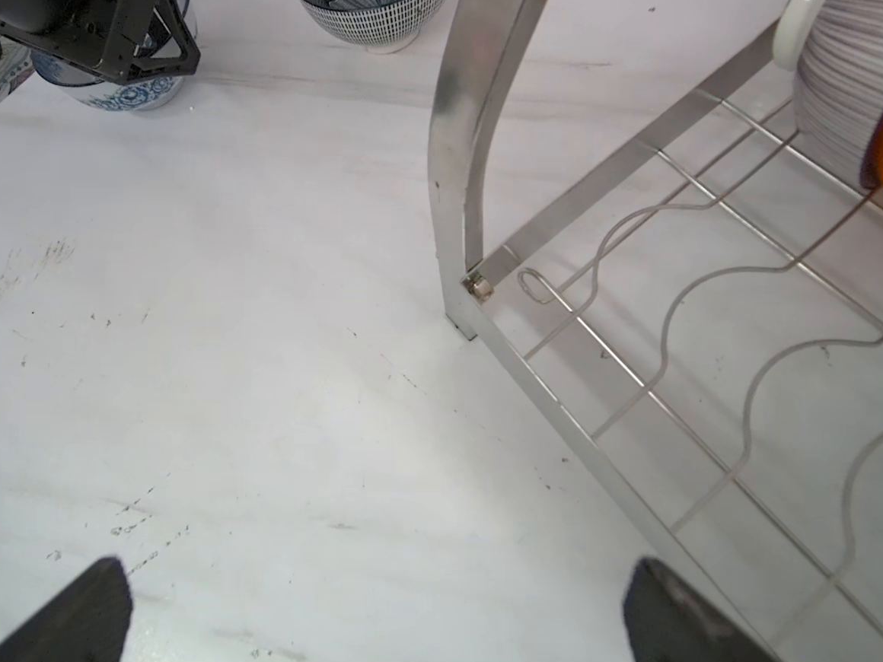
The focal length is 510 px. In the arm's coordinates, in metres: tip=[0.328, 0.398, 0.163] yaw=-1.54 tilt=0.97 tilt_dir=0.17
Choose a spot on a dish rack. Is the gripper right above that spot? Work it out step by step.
Dish rack: at (476, 100)
Going straight down, the gripper lands at: (434, 585)
Error right in the picture ≈ 0.031 m
Error up in the picture ≈ 0.112 m
Picture right, in the arm's axes = (cos(yaw), sin(yaw)) = (cos(-1.54), sin(-1.54)) = (0.031, -1.000)
Picture up, in the arm's axes = (-sin(yaw), cos(yaw)) = (1.000, 0.031)
Move = error right × picture right + error up × picture up = 0.031 × (0.031, -1.000) + 0.112 × (1.000, 0.031) = (0.113, -0.028) m
Target = tip + move = (0.328, 0.398) + (0.113, -0.028) = (0.441, 0.370) m
Distance to move = √(0.113² + (-0.028)²) = 0.116 m
Lined up (within 0.02 m)? 0.116 ≥ 0.02, so no
